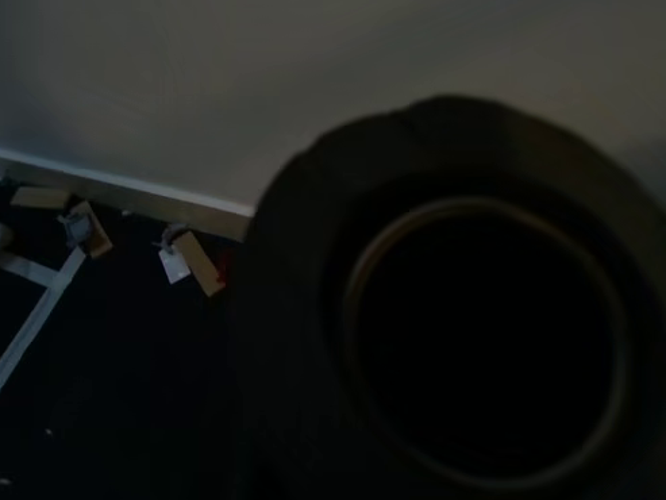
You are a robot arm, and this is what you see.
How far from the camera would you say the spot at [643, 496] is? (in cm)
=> approx. 8.7 centimetres
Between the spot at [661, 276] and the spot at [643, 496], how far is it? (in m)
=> approx. 0.052 metres
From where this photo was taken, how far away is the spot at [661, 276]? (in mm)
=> approx. 120 millimetres
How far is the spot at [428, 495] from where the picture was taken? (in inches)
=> approx. 3.1 inches
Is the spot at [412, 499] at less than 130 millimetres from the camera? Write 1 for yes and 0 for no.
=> 1
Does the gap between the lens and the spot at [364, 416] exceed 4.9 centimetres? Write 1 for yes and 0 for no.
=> 1
